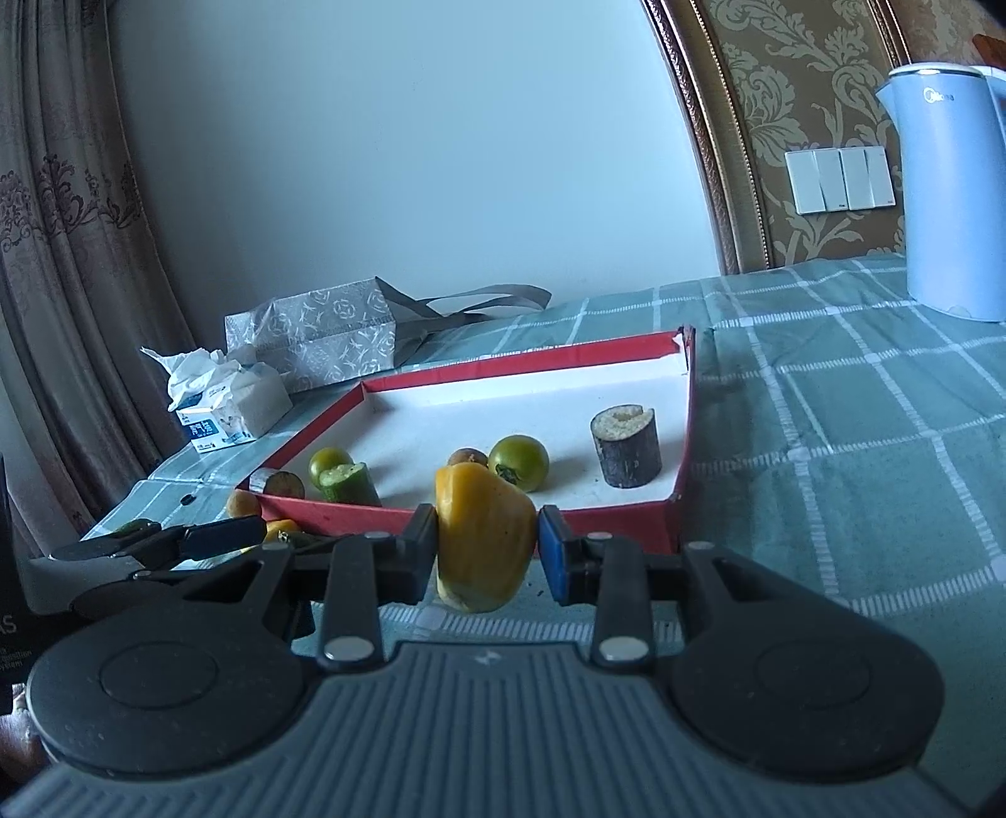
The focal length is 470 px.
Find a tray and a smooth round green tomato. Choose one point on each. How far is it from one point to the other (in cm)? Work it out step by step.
Tray: at (403, 424), depth ≈ 41.5 cm
Smooth round green tomato: at (519, 458), depth ≈ 25.7 cm
Gap in the image plane ≈ 9.2 cm
Depth gap = 41.5 - 25.7 = 15.8 cm
Straight-line distance = √(gap in the image plane² + depth gap²) = √(9.2² + 15.8²) = 18.3 cm
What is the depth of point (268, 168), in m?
0.823
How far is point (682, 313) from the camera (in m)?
0.455
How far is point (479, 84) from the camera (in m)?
0.639
